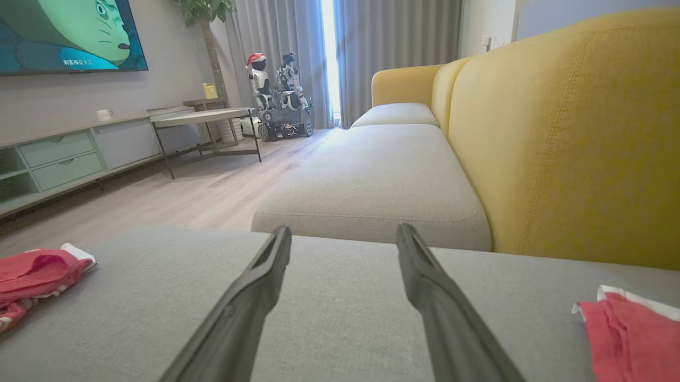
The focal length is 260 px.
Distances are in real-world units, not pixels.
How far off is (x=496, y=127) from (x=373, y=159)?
0.35 meters

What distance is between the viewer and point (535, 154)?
418 millimetres

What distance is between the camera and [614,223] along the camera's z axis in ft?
1.30

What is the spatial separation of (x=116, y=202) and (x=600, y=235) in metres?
2.38

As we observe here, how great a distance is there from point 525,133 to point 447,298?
489mm

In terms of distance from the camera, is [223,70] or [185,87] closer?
[185,87]

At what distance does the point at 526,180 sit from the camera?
1.449 ft

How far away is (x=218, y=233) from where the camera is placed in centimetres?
48.8

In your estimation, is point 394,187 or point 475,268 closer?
point 475,268

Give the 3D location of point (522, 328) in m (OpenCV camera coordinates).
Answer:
(0.171, 0.108, 0.240)

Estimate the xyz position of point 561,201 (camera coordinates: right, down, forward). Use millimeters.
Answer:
(354, -18, 411)

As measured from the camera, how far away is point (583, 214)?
1.330 feet

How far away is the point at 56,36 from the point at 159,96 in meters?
0.92

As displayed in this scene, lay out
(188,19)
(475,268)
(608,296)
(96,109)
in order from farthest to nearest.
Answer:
1. (188,19)
2. (96,109)
3. (475,268)
4. (608,296)

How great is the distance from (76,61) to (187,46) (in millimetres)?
1308

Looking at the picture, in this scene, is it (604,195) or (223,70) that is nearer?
(604,195)

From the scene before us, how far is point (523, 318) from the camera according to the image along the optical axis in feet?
0.82

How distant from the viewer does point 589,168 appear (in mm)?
376

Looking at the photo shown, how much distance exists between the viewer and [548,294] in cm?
27.9

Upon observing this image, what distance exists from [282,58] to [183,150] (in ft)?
5.48

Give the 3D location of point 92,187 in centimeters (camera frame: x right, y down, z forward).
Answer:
(-206.3, -21.0, 210.8)

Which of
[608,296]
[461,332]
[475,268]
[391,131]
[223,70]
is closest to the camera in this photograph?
[461,332]

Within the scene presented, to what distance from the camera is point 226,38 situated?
135.18 inches
